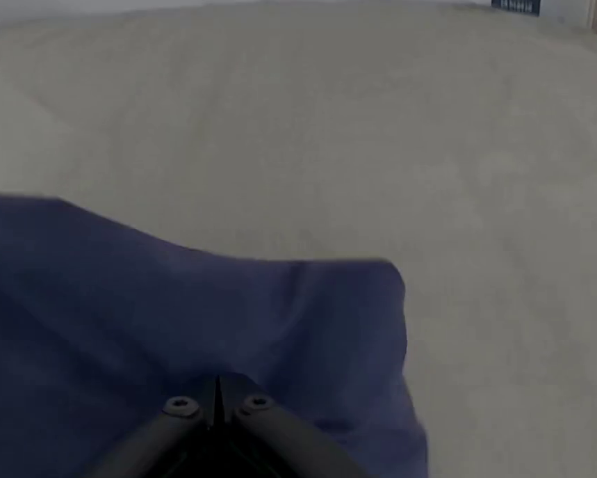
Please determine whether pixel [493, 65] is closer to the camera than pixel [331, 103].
No.
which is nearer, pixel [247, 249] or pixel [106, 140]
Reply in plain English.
The nearer one is pixel [247, 249].
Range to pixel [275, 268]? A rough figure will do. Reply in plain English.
Approximately 5 inches.
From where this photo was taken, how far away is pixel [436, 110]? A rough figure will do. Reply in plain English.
Roughly 13 inches from the viewpoint.
